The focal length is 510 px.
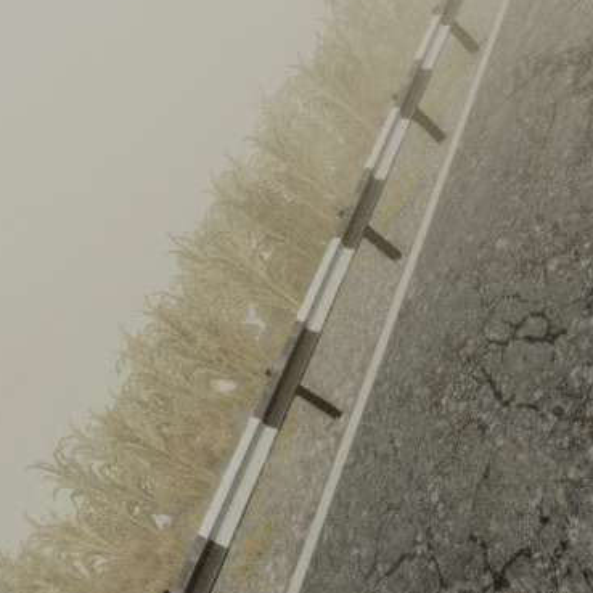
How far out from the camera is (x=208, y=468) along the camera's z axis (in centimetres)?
700

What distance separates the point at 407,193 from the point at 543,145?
215cm

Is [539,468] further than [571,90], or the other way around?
[571,90]

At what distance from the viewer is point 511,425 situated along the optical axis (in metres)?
3.34

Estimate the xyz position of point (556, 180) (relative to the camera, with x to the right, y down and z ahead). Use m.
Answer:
(2.14, -0.96, 4.33)

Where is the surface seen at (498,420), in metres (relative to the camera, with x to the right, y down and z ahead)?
(1.31, 0.80, 3.45)

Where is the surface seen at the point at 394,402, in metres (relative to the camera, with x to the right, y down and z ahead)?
(0.82, 0.89, 4.43)

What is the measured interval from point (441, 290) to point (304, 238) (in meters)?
3.40

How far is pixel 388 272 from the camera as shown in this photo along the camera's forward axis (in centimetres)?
611

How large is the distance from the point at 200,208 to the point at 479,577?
81.0ft

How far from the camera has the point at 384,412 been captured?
14.7 feet

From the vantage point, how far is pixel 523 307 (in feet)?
12.6

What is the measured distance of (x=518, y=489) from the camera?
3.06m

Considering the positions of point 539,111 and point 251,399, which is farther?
point 251,399

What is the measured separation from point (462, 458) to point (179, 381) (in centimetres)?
479

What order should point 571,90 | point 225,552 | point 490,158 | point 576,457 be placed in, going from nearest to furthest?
point 576,457
point 225,552
point 571,90
point 490,158

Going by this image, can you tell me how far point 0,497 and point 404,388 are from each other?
26.5 metres

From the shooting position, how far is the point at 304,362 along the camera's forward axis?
481 centimetres

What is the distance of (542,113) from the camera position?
16.7 feet

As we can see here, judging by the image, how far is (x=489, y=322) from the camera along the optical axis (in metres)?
4.04

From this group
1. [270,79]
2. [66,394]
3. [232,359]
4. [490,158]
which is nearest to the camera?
[490,158]

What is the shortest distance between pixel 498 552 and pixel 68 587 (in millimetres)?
6587

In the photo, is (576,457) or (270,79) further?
(270,79)
